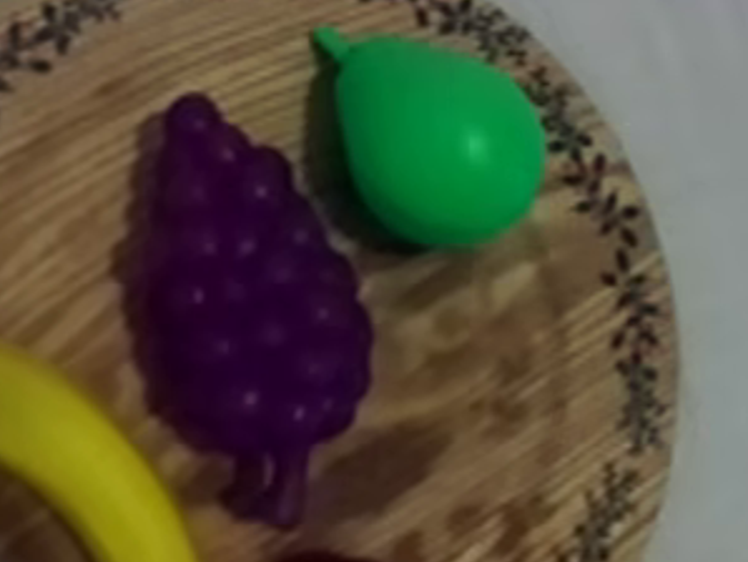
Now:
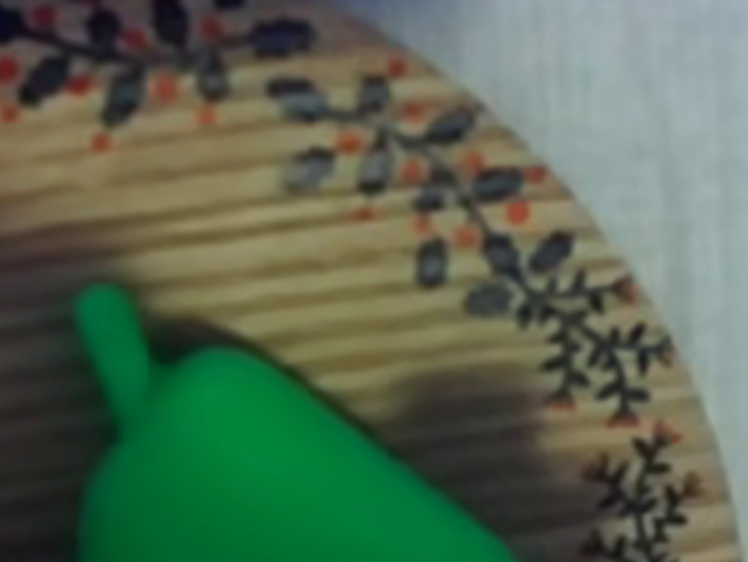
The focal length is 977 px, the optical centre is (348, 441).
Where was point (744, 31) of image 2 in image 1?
out of view
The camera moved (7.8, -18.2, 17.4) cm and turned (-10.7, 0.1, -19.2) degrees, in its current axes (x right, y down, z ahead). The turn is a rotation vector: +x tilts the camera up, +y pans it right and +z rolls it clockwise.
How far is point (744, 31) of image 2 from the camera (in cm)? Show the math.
Same point in image 1: out of view, so can't triangulate
Depth ≈ 18.3 cm
